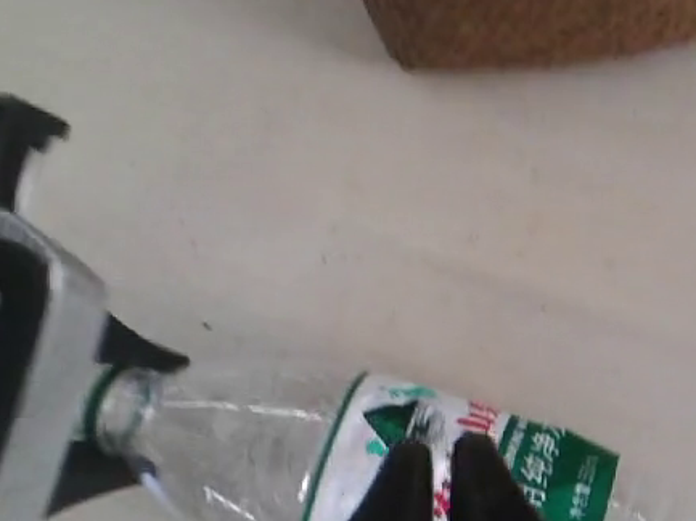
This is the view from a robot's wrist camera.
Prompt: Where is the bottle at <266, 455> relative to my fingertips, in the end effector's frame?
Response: Left: 0.058 m, down: 0.076 m, forward: 0.130 m.

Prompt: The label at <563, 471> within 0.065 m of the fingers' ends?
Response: No.

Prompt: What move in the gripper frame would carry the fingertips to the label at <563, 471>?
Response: Right: 0.040 m, down: 0.072 m, forward: 0.113 m.

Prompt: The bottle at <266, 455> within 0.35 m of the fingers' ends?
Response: Yes.

